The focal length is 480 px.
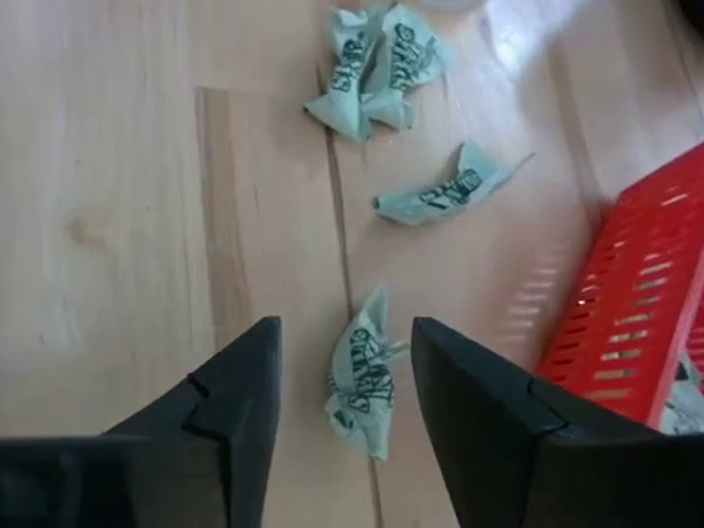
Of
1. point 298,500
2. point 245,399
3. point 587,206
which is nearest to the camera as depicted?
point 245,399

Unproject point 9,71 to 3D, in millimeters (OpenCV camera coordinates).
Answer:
(-94, -53, 123)

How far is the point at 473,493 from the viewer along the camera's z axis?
0.275 feet

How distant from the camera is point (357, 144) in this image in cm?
17.0

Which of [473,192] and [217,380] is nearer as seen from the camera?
[217,380]

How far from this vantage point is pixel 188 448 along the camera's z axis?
4.4 centimetres

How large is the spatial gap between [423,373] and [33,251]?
0.338ft

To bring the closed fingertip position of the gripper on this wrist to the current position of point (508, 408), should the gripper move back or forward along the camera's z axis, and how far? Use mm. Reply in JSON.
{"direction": "back", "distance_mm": 38}

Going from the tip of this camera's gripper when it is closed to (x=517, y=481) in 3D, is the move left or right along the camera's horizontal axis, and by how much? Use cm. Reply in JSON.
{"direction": "right", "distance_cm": 2.2}

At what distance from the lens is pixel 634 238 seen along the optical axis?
18.8 centimetres

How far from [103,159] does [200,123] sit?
0.031 metres

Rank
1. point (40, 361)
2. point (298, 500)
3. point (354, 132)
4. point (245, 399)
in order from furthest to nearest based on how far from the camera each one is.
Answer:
point (354, 132), point (298, 500), point (40, 361), point (245, 399)

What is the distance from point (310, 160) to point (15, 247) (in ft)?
0.296

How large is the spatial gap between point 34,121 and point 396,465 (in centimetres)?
14.7

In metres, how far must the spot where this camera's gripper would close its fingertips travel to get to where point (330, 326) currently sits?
0.043

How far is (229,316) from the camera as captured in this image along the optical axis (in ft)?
0.452

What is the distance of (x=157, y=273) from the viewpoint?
131mm

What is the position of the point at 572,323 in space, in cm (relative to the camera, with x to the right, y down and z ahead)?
(8.2, 2.2, 18.6)

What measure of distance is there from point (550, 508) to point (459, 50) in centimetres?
18.5

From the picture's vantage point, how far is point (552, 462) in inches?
2.47

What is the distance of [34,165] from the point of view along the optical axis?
0.400 feet

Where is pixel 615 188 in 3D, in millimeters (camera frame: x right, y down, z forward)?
(120, -35, 229)

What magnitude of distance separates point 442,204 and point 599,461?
0.343 feet

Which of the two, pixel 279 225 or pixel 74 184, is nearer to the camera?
pixel 74 184

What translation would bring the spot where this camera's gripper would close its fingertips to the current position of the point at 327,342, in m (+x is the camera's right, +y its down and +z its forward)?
(-0.009, 0.007, 0.040)

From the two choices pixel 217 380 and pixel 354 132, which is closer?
pixel 217 380

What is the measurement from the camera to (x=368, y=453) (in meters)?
0.137
